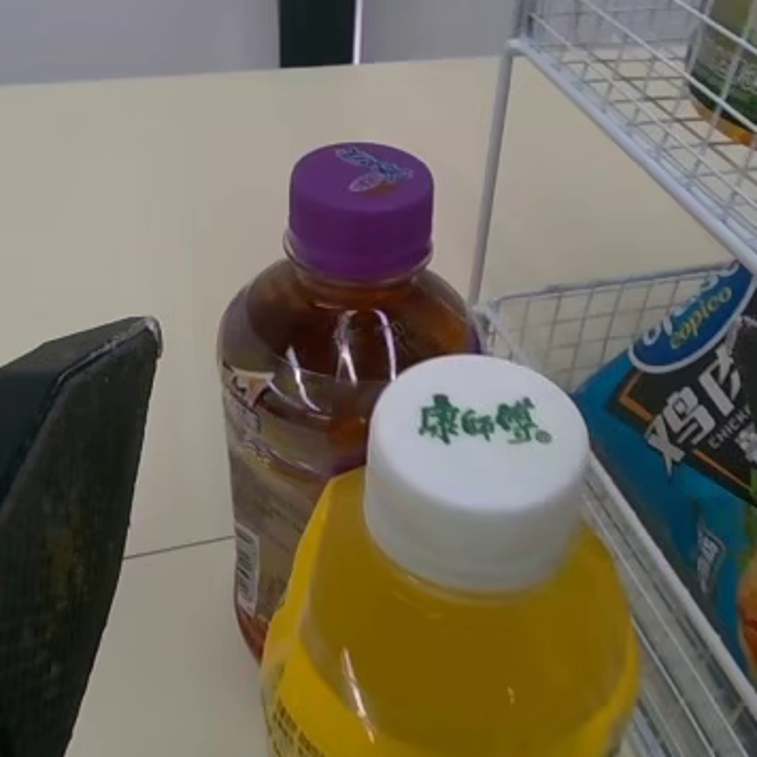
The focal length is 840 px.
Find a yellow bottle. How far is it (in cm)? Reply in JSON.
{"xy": [451, 634], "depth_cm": 10.8}
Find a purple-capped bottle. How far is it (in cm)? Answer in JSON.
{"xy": [347, 311], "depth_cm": 17.4}
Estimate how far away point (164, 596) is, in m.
0.259
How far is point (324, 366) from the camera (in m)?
0.173
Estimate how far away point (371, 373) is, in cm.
17.2
